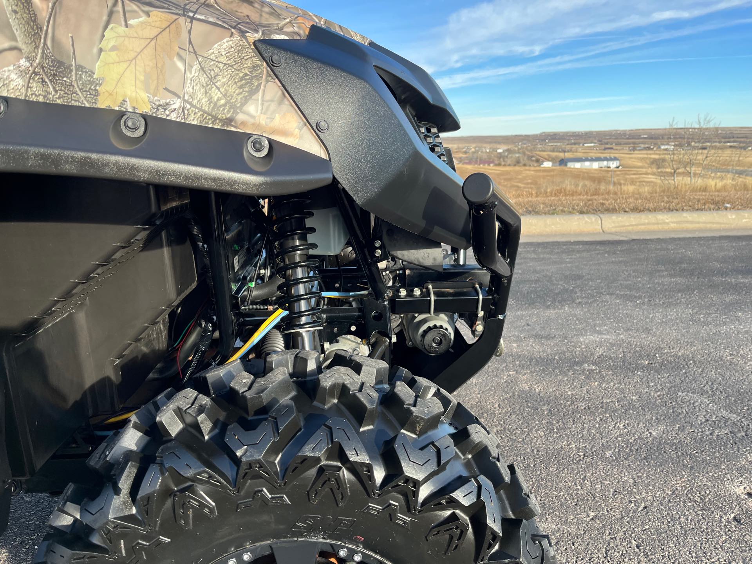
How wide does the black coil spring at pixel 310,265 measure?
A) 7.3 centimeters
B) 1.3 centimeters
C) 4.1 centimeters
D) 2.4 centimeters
A)
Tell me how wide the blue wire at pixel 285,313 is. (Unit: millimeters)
6 millimeters
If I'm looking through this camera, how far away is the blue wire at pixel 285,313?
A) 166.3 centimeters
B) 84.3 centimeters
A)
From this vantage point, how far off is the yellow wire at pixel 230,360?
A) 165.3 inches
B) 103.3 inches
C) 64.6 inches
C)
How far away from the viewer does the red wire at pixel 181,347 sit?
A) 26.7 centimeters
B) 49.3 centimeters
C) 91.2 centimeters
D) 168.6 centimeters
D)
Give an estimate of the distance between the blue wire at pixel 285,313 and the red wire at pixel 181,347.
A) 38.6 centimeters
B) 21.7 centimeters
B)
